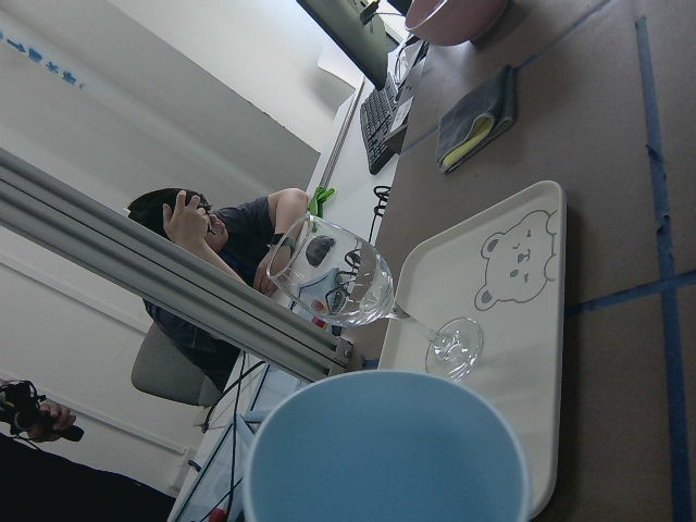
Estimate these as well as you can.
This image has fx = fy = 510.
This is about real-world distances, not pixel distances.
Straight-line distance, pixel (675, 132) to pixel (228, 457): thirty-four inches.
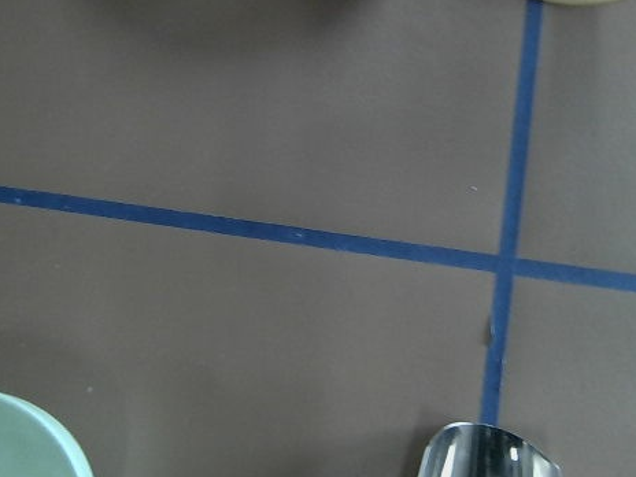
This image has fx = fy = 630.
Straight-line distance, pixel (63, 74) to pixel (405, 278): nine inches.
